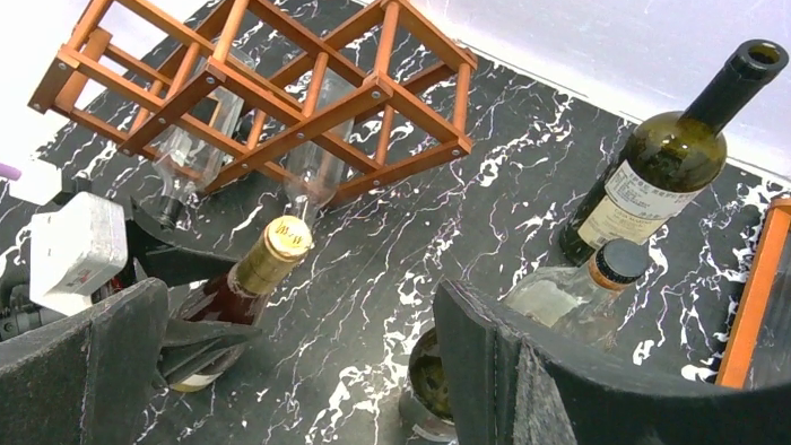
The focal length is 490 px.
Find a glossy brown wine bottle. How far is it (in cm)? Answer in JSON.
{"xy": [667, 164], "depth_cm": 40.1}
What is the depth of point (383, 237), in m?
0.610
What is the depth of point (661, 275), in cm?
55.7
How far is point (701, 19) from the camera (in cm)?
54.5
